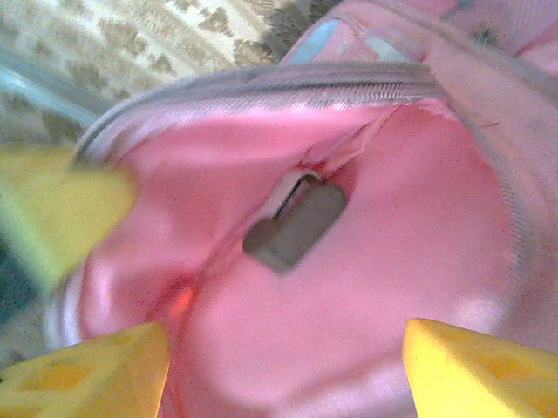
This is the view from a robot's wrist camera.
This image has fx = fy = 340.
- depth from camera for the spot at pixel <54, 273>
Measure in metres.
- The spot at pixel <54, 273> sits about 0.102 metres away.
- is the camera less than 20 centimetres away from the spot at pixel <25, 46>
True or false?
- False
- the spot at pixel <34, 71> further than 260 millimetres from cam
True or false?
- True
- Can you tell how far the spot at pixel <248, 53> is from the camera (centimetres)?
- 49.0 centimetres or so.
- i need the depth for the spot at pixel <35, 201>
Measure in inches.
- 3.8 inches, roughly.
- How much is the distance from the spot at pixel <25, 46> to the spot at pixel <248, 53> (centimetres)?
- Approximately 36.9 centimetres.
